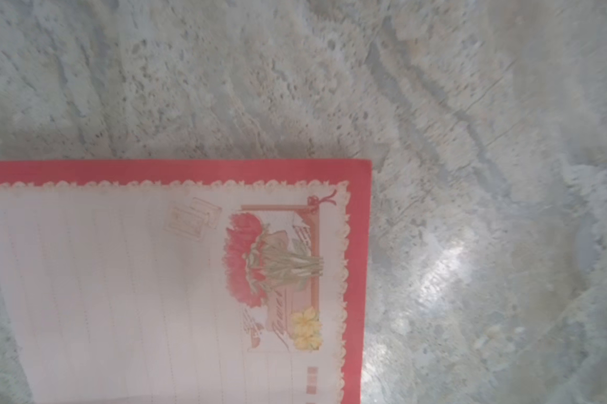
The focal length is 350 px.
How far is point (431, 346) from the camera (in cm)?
13.5
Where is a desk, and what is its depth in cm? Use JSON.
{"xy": [532, 136], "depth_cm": 12.1}
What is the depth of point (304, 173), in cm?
11.9
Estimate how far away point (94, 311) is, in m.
0.128
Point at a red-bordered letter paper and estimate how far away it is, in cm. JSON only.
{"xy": [173, 303], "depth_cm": 12.8}
